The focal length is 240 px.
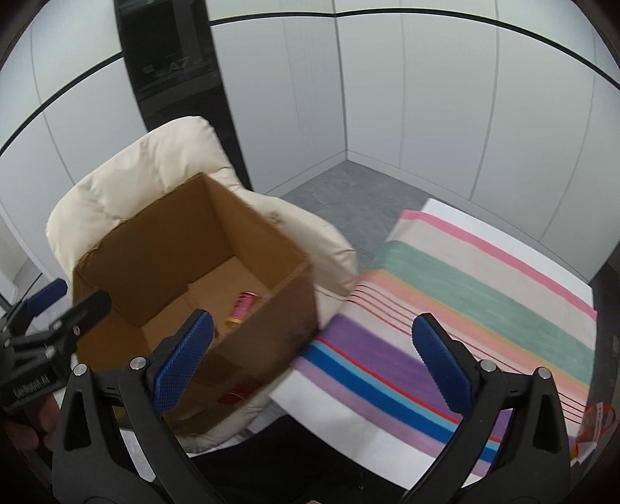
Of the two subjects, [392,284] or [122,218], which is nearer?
[392,284]

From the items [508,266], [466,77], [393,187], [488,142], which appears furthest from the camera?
[393,187]

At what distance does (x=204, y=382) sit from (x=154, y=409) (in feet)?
0.615

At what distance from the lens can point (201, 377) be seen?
185mm

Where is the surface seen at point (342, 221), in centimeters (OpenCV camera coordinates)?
(15.9, -11.7, 119.6)

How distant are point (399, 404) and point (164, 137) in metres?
0.703

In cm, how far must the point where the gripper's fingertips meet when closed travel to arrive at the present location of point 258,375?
22.2

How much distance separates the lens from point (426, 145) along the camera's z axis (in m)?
1.094

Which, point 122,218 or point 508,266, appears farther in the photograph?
point 122,218

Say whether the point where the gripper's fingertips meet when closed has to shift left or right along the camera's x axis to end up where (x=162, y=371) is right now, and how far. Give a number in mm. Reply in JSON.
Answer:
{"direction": "left", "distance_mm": 51}

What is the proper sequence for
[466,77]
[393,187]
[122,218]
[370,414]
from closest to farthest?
[370,414]
[122,218]
[466,77]
[393,187]

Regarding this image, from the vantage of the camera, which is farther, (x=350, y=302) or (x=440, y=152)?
(x=440, y=152)

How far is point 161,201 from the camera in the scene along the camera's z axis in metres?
0.335

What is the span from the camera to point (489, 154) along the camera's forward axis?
838 mm

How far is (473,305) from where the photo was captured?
33.0 cm

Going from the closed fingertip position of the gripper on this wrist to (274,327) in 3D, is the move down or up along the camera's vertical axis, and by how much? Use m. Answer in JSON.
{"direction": "down", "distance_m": 0.052}

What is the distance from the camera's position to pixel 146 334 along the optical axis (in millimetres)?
390

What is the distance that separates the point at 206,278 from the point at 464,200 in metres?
1.272

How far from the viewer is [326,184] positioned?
143.5 centimetres

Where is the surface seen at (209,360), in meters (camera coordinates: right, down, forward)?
(-0.091, 0.103, 0.180)

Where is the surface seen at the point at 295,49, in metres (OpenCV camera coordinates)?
(-0.078, -0.988, 0.914)

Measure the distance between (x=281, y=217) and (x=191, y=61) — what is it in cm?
84.9

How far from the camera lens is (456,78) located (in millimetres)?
734

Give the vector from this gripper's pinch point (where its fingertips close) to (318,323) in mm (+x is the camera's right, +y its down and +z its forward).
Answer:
(10, 83, 219)

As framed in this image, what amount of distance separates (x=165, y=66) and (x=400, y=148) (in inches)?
50.08

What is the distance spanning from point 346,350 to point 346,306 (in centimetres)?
7.5

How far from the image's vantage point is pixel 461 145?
0.936 meters
